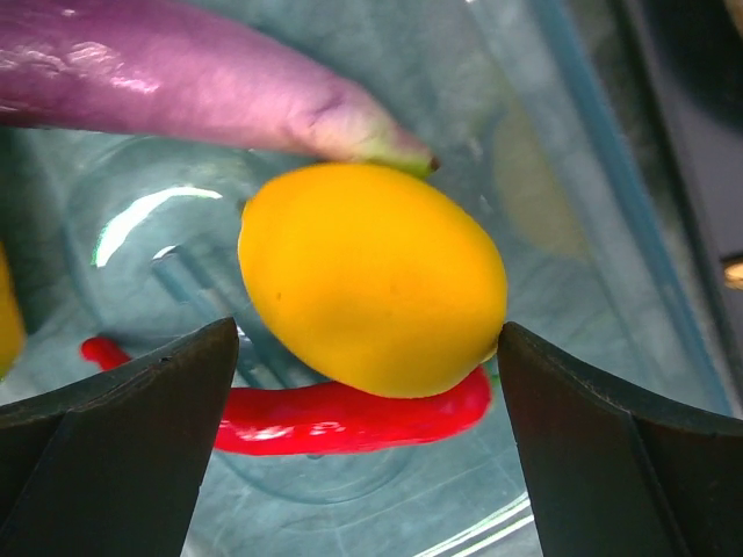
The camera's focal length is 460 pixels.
The yellow fruit located at <377, 281> width? Use mm. -> 82
What's the distance from my viewpoint to the yellow fruit located at <377, 281>? Use mm. -> 125
